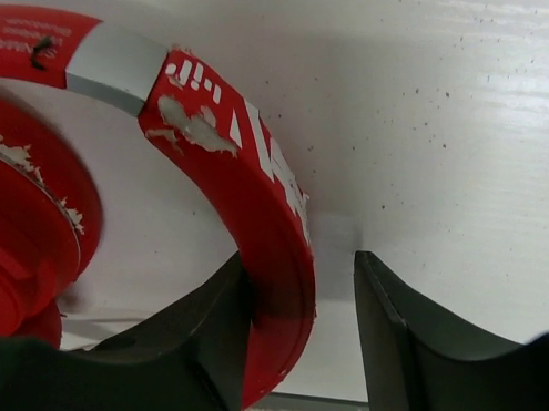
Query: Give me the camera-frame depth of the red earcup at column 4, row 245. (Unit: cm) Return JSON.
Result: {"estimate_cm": 11.8}
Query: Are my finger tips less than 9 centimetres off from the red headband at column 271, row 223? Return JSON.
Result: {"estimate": true}
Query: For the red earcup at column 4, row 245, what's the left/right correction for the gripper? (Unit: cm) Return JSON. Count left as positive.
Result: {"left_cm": 8.1}
